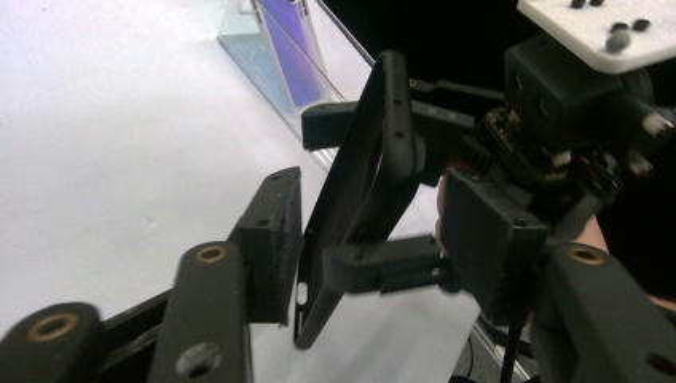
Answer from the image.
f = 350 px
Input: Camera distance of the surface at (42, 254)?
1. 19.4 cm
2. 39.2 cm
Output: 1. 19.4 cm
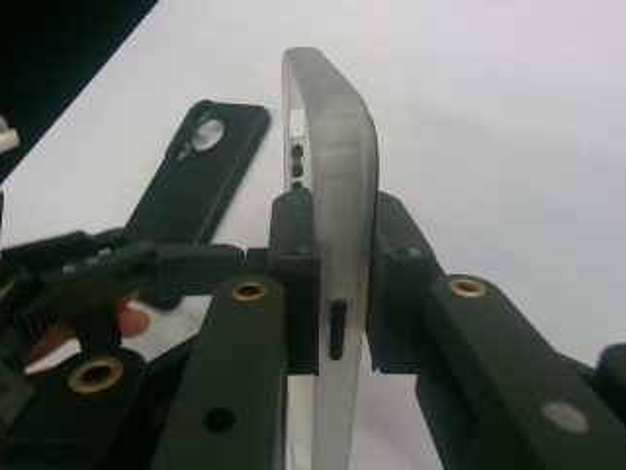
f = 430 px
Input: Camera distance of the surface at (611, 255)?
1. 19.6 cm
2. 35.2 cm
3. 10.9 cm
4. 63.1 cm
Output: 1. 19.6 cm
